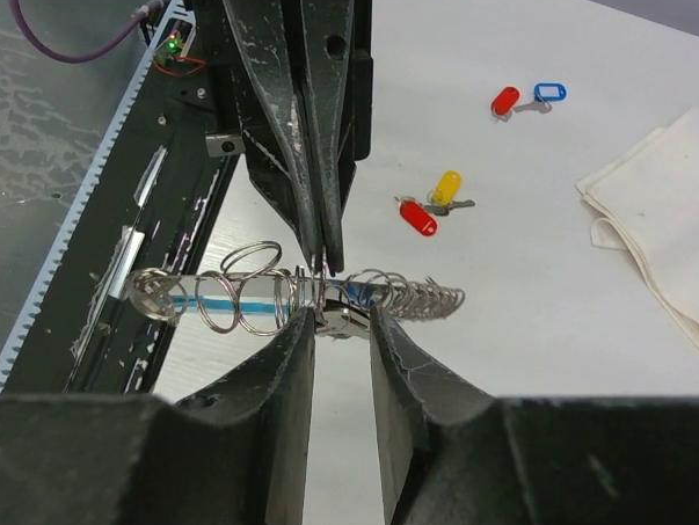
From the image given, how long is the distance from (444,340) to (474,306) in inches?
2.02

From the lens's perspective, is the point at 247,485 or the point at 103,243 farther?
the point at 103,243

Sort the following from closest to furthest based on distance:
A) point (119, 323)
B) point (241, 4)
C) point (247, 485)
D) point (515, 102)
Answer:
point (247, 485)
point (241, 4)
point (119, 323)
point (515, 102)

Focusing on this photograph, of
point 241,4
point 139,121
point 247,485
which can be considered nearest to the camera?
point 247,485

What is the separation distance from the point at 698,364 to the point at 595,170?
0.25 meters

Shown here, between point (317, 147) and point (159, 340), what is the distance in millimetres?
343

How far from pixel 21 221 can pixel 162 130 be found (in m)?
0.17

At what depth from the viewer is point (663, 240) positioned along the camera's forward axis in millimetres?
526

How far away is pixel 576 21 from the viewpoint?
624 mm

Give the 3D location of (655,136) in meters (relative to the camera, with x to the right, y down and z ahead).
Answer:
(0.396, -0.163, 0.580)

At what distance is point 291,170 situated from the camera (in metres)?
0.16

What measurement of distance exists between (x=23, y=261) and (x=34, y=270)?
0.01m

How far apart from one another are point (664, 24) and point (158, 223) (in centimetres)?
78.3

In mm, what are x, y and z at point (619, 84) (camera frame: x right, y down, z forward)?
(363, -240, 603)

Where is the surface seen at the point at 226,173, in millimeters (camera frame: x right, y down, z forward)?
(-133, -97, 492)

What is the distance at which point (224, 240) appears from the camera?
18.57 inches

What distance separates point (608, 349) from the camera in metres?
0.50

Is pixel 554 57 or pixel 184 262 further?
pixel 554 57

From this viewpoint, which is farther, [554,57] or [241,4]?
[554,57]

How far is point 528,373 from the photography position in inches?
18.75

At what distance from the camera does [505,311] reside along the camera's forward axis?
49.2 cm

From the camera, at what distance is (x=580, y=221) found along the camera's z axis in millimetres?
536

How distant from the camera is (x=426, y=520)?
62 mm
